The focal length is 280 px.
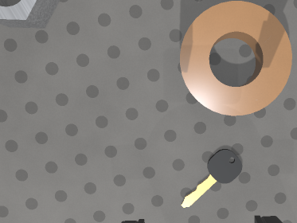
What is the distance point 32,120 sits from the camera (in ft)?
0.654

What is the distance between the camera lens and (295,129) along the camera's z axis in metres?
0.172

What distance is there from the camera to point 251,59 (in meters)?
0.174

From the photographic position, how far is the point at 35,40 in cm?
19.5

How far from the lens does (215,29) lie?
159 millimetres

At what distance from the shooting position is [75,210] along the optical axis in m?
0.199

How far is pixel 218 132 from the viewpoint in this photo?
0.180 meters
